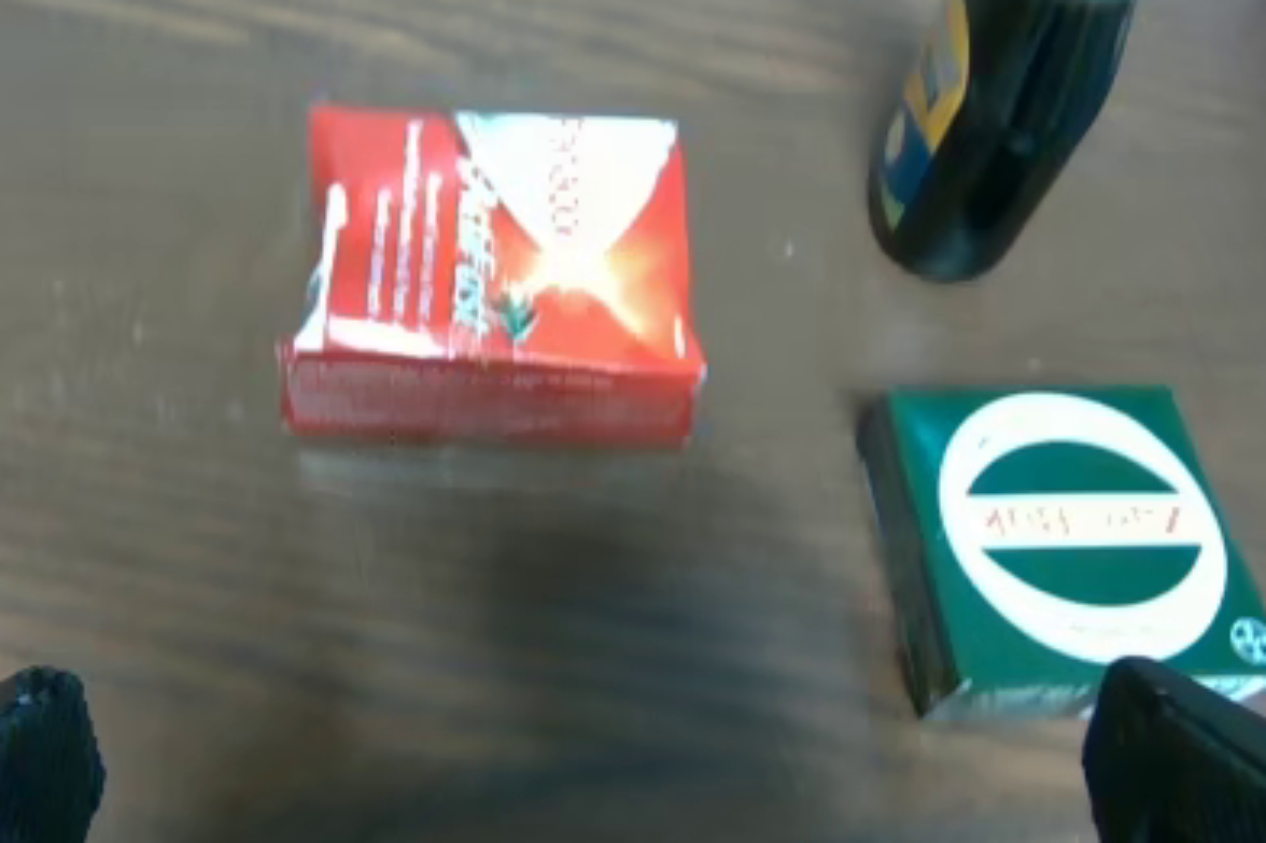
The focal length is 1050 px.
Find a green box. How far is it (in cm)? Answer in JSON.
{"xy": [1077, 550], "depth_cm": 19.9}
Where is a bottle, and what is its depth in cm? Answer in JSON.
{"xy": [1028, 40], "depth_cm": 21.4}
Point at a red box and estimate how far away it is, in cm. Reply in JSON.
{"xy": [492, 276], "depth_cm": 21.5}
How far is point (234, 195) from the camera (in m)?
0.264
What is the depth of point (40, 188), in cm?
26.0
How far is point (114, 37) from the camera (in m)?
0.294
